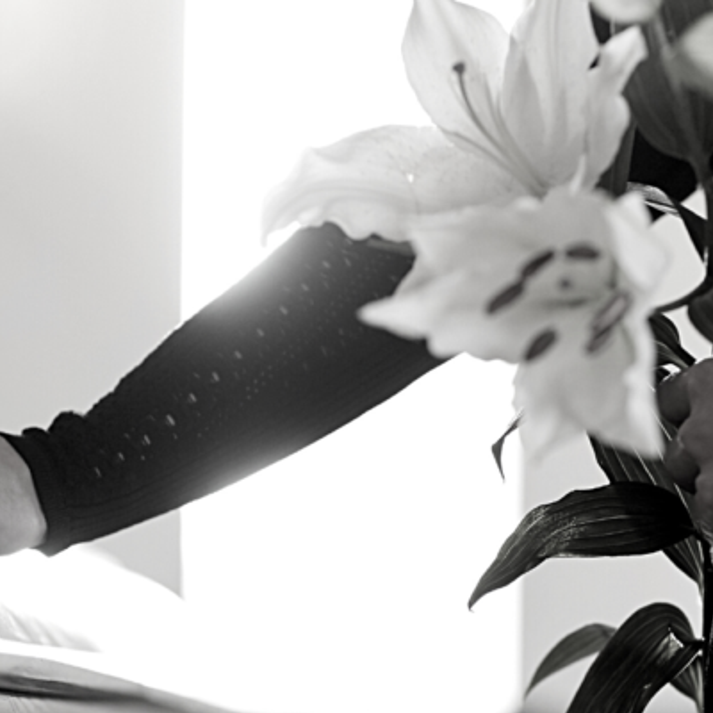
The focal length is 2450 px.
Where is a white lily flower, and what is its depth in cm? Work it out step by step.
Location: (544, 309)
Endpoints: (421, 221), (658, 414)
Size in the image = √((658 − 421)² + (414 − 221)²) = 306 px
Physical size ≈ 13.6 cm
Distance from the camera = focal length × physical size ÷ size in the image = 2450 × 13.6 ÷ 306 = 108.9 cm
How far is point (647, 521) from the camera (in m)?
1.48
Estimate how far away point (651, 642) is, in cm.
154.9
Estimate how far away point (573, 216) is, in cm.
108.6
